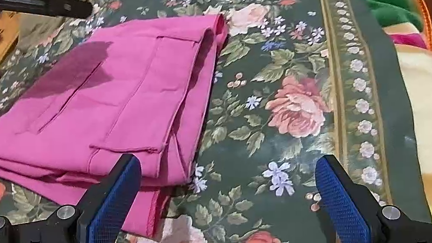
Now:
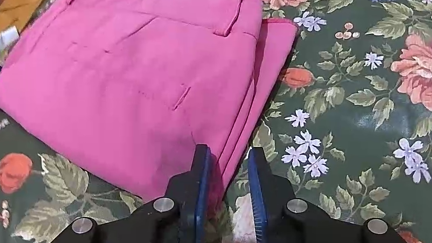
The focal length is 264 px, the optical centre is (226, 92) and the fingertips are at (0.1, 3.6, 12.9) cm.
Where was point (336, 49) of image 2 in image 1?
[226, 96]
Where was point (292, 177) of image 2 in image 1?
[179, 193]
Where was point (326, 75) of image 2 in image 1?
[215, 118]
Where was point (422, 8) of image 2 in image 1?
[304, 50]
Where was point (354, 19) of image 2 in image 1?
[244, 69]
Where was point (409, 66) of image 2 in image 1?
[281, 103]
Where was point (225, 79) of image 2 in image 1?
[137, 122]
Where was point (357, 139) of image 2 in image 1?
[232, 165]
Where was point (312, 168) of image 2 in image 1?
[194, 187]
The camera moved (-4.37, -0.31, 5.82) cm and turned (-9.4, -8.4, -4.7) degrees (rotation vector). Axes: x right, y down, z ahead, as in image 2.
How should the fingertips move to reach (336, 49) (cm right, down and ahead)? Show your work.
In image 1: (226, 96)
Lens distortion: too large to triangulate
Depth: about 17.9 cm
Right of the camera: about 8.0 cm
Down from the camera: about -3.1 cm
Offset = (right, down, depth) - fingertips = (8.0, -3.1, 17.9) - (0.1, 3.6, 12.9) = (7.9, -6.7, 5.0) cm
Would closing now pinch that exact spot? no
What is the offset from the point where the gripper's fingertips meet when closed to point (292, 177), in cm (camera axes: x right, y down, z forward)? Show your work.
In image 1: (179, 193)
Lens distortion: too large to triangulate
Depth: about 12.2 cm
Right of the camera: about 3.2 cm
Down from the camera: about 4.1 cm
Offset = (right, down, depth) - fingertips = (3.2, 4.1, 12.2) - (0.1, 3.6, 12.9) = (3.1, 0.5, -0.7) cm
Would closing now pinch that exact spot? maybe
